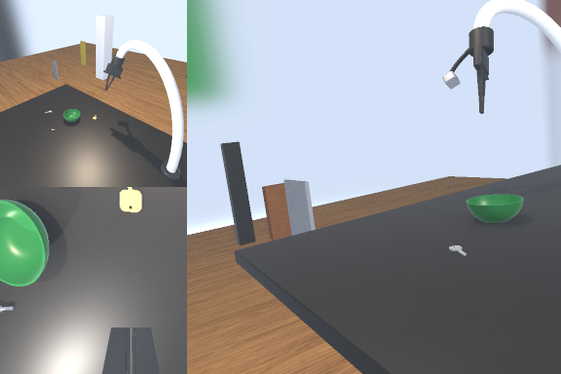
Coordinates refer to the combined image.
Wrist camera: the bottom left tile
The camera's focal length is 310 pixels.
(1) Which one is more in the foreground, the bowl at 10,241 or the bolt at 2,308?
Solution: bowl
(2) How far does the key at 130,197 lie from the point of view of this shot, in inches? No need to be exact. Digits only.
Solution: 14
(3) Compute the norm of the vector from the key at 130,197 to the bowl at 10,241. I need it in inches. No need to be exact. Digits only.
Solution: 8
(4) Could you estimate how far the spot at 180,359 is from the camera, in inches? No need to be exact. Digits only.
Solution: 18
(5) What's the camera depth reading for the spot at 80,231, in inches? No need to be exact. Digits only.
Solution: 16
(6) How much more depth does the spot at 41,342 have than the spot at 52,270, in inches? No need to be exact. Digits only.
Solution: 4
(7) Let me know the depth of the spot at 32,272. I need it in inches. No need to be exact. Digits only.
Solution: 18
